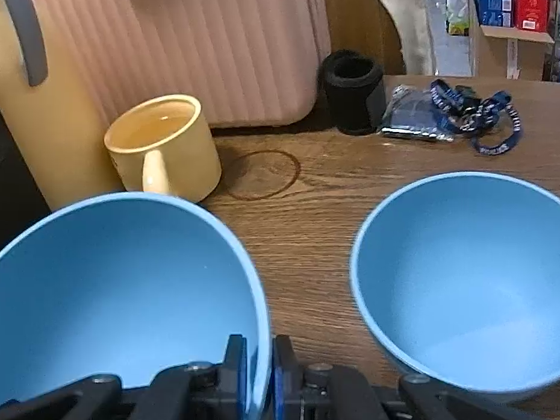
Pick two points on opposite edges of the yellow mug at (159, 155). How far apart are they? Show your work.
Physical size ≈ 9.2 cm
Endpoints: (116, 171), (211, 137)
Apparent size = √((211 - 116)² + (171 - 137)²) = 101 px
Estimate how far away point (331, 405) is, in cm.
8.6
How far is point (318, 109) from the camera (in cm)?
49.4
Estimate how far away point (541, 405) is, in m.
0.217
